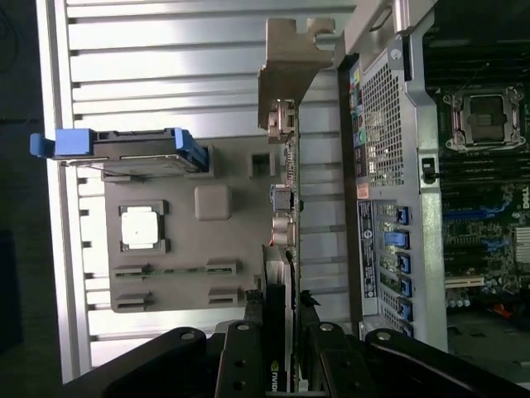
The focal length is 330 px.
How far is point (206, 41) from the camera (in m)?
0.411
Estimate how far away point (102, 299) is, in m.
0.411
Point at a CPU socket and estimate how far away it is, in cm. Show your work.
Pixel: (484, 112)
Edge pixels: (452, 121), (519, 117)
Span in the image = sqrt((519 - 452)^2 + (121 - 117)^2) = 67 px
True span ≈ 8.5 cm
Depth = focal length * true span / span in the image = 330 * 8.5 / 67 = 41.9 cm
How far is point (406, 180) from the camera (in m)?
0.270
